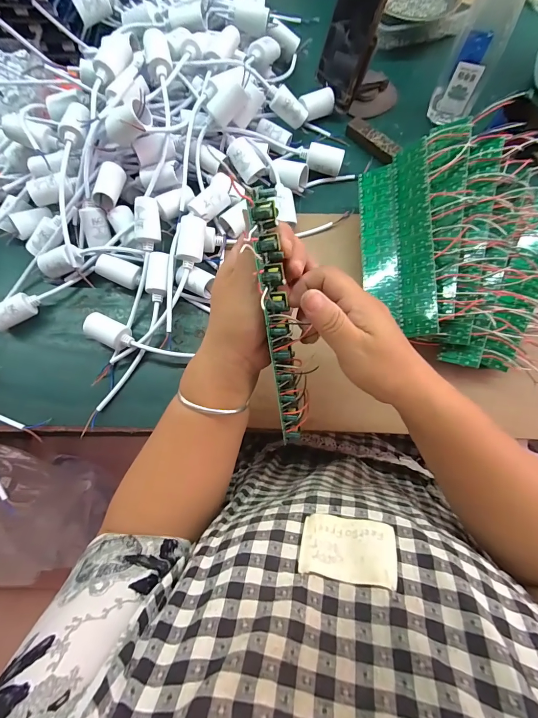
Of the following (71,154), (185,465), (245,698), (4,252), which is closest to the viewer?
(245,698)

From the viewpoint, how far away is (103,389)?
0.369 m

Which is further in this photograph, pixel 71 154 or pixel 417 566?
pixel 71 154

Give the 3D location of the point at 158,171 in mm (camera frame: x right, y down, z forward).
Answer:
(-123, -210, 373)

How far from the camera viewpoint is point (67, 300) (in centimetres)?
40.6

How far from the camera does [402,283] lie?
1.106 ft

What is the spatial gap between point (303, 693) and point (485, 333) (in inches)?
12.30

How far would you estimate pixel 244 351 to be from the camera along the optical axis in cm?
25.7

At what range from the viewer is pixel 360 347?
22.7 cm

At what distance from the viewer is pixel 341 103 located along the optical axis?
44.1 cm

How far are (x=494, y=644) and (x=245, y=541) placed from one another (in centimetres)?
13.9

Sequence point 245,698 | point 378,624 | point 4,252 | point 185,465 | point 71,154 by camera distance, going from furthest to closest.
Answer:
point 4,252 > point 71,154 > point 185,465 > point 378,624 > point 245,698

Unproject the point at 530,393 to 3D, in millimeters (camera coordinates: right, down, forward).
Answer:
(267, 35, 340)

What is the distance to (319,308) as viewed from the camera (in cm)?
22.5

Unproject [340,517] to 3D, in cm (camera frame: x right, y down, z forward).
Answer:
(5.0, 11.1, 23.4)

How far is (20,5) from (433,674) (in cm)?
77.3

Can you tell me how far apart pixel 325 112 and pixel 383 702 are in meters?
0.565

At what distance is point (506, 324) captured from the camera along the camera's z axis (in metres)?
0.323

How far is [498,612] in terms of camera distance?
7.12 inches

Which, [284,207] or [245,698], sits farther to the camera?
[284,207]

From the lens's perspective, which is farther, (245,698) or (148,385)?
(148,385)

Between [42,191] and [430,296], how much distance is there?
42.8 cm

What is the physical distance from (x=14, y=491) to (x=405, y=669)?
0.843 m
